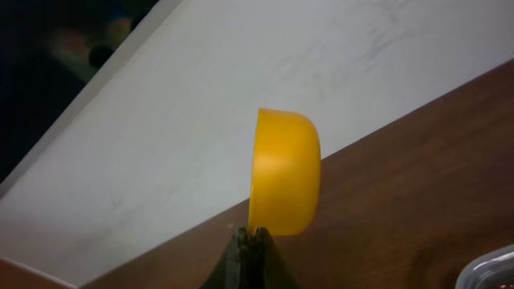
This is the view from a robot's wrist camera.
Taking its longest dimension, the bright yellow scoop measures about 55 mm.
